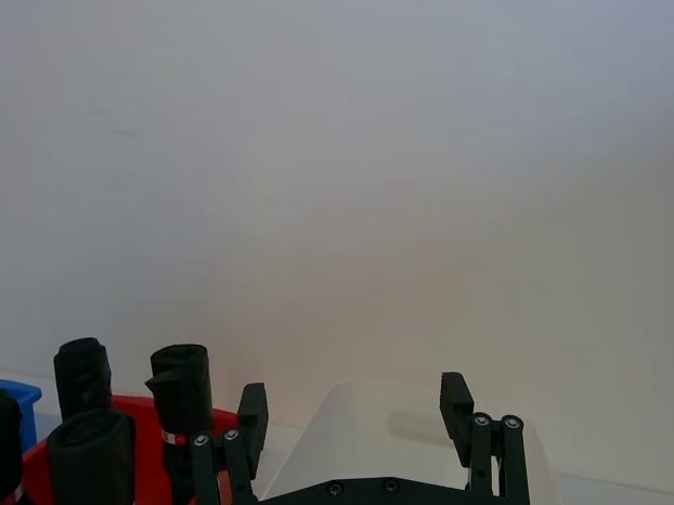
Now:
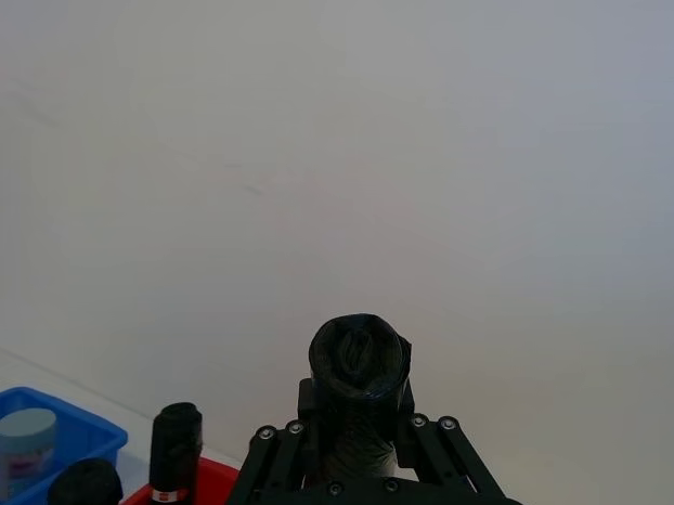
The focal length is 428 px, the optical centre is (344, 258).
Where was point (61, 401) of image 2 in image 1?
out of view
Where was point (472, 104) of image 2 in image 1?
[319, 23]
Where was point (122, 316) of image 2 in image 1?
[20, 287]
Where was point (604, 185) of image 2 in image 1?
[439, 84]
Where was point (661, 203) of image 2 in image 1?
[485, 94]
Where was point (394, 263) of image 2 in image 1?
[274, 185]
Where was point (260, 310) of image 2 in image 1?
[158, 253]
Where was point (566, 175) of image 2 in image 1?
[407, 79]
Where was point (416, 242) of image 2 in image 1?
[290, 161]
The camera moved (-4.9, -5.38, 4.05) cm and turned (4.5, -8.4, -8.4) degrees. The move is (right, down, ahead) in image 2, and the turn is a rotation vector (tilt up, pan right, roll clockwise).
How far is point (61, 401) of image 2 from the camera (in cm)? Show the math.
In image 1: out of view, so can't triangulate
Estimated depth ≈ 49.0 cm
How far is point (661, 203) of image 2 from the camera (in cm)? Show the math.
In image 1: (485, 94)
Lens distortion: small
Without the rotation = (485, 94) rotated by (-4.5, 8.4, 8.4) degrees = (575, 150)
Shift in x = 575 - 661 = -86 px
Pixels from centre = 575 - 344 = 231 px
Depth = (focal length × move right - pixels from centre × move ahead) / shift = (428 × (-4.9) - 231 × 4.05) / (-86) = (-2097.2 - 935.55) / (-86) = -3032.75 / (-86) = 35.3 cm
